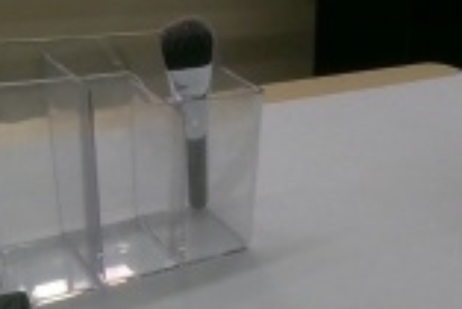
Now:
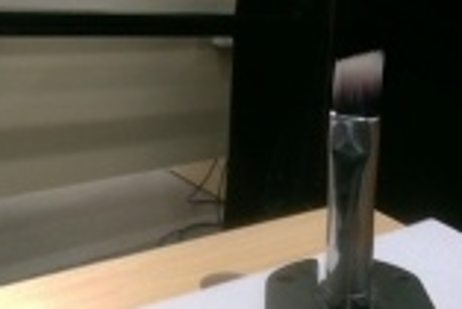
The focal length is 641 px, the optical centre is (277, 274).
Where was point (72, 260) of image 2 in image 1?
hidden
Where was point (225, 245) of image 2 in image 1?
[318, 82]
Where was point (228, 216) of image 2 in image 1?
hidden
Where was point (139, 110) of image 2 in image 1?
[229, 30]
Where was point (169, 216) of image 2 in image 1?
hidden
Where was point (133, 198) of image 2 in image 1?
hidden
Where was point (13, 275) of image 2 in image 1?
hidden
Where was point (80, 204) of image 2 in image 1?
hidden
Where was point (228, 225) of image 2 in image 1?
hidden
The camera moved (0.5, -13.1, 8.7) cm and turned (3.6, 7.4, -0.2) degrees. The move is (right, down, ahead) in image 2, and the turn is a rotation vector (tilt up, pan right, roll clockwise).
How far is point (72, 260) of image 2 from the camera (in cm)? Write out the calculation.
In image 1: hidden, so can't triangulate
Estimated depth ≈ 178.7 cm
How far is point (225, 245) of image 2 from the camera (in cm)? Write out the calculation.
In image 1: (318, 82)
Lens distortion: small
With the camera's turn undone = (318, 82) rotated by (-3.6, -7.4, 0.2) degrees = (236, 125)
Shift in y = 125 − 245 = -120 px
Pixels from centre = 125 − 274 = -149 px
Depth = (focal length × move down − pixels from centre × move ahead) / shift = (641 × (-13.1) − (-149) × 8.7) / (-120) = (-8397.1 − (-1296.3)) / (-120) = -7100.8 / (-120) = 59.2 cm
